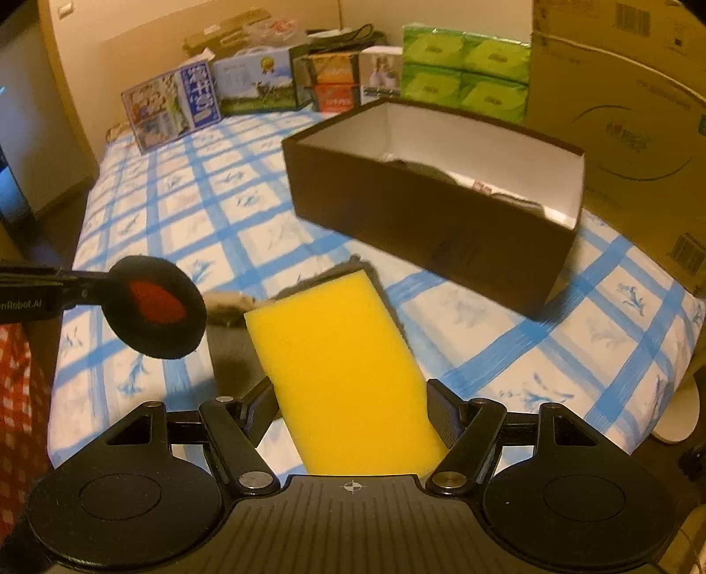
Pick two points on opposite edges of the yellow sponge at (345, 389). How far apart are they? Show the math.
True size: about 5.9 cm
Edges: (283, 415), (414, 361)
Apparent size = sqrt((414 - 283)^2 + (415 - 361)^2) = 142 px
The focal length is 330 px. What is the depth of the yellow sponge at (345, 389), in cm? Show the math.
Distance from the camera = focal length * true size / apparent size = 330 * 5.9 / 142 = 13.7 cm
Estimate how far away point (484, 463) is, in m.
0.063
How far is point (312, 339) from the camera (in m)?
0.141
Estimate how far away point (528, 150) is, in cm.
40.0
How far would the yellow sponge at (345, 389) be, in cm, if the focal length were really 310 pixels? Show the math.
Distance from the camera = focal length * true size / apparent size = 310 * 5.9 / 142 = 12.9 cm
